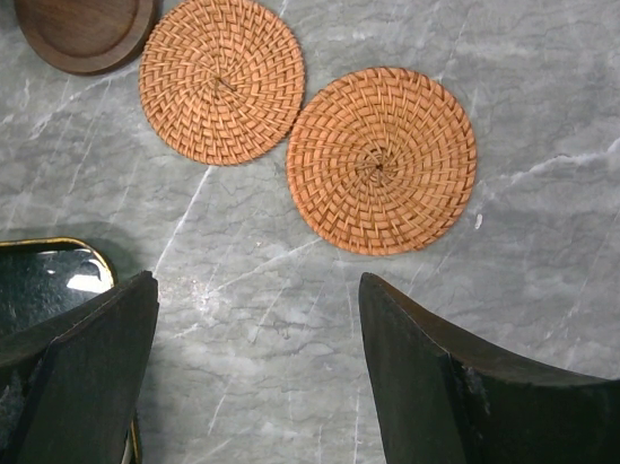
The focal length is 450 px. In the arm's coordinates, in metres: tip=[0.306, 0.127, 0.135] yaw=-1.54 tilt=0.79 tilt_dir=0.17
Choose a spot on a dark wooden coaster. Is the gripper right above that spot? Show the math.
Dark wooden coaster: pixel (85, 10)
Spot straight below the gripper: (294, 240)
Gap right in the picture ≈ -0.123 m
Gap up in the picture ≈ 0.137 m
Picture right, in the arm's axes = (cos(yaw), sin(yaw)) = (cos(-1.54), sin(-1.54)) = (0.031, -1.000)
Picture up, in the arm's axes = (-sin(yaw), cos(yaw)) = (1.000, 0.031)
Move = gap right × picture right + gap up × picture up = -0.123 × (0.031, -1.000) + 0.137 × (1.000, 0.031) = (0.133, 0.127) m
Target = tip + move = (0.306, 0.127) + (0.133, 0.127) = (0.439, 0.254) m
Length of the move = √(0.133² + 0.127²) = 0.184 m
Lined up (within 0.02 m)? 0.184 ≥ 0.02, so no
